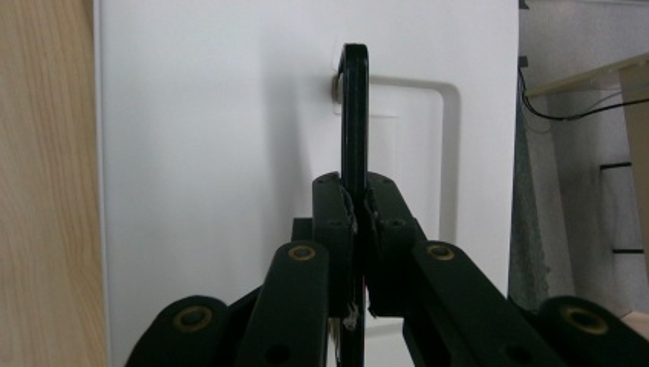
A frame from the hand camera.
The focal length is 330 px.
(1) please estimate depth for the spot at pixel [16, 162]
Solution: 25.0 cm.
(2) closer to camera: the spot at pixel [567, 289] or the spot at pixel [71, 211]?
Solution: The spot at pixel [71, 211].
(3) Which is at a greater distance from the camera, the spot at pixel [26, 237] or the spot at pixel [625, 28]?
Solution: The spot at pixel [625, 28].
